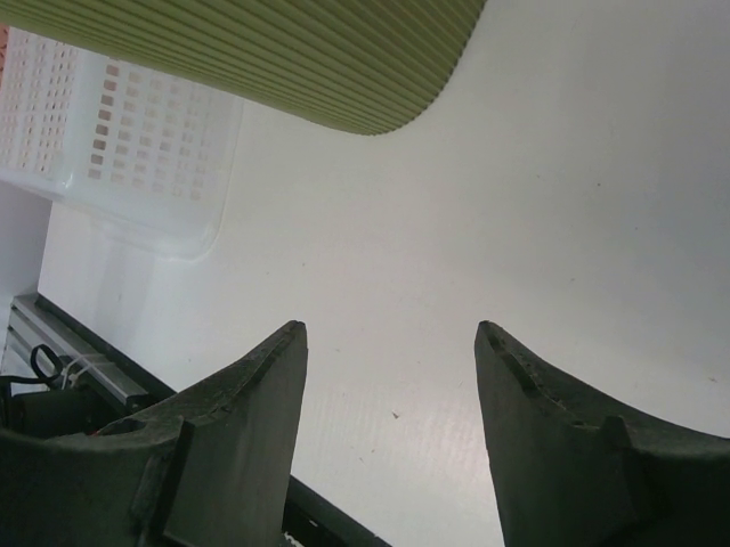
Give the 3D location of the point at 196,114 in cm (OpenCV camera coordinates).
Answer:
(-12.9, -12.3, 38.7)

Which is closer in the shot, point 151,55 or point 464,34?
point 151,55

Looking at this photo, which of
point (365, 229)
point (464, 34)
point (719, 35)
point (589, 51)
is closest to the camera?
point (719, 35)

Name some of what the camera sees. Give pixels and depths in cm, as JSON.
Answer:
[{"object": "white basket", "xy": [126, 148], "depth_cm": 36.7}]

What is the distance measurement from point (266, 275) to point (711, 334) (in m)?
0.273

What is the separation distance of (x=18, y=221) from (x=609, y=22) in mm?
760

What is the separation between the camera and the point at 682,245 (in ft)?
0.619

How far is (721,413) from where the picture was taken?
17.6 centimetres

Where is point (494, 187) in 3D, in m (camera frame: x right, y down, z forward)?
(0.066, -0.044, 0.246)

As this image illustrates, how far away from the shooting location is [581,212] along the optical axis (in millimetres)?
216

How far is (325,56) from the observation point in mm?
209

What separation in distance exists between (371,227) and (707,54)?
0.184m

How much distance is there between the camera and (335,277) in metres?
0.314

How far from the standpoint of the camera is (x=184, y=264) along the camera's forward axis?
43.5cm

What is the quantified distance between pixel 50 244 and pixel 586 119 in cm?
65.9

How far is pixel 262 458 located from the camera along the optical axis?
99 mm

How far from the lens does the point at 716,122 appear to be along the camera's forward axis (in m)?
0.183

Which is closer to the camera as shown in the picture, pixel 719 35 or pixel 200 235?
pixel 719 35
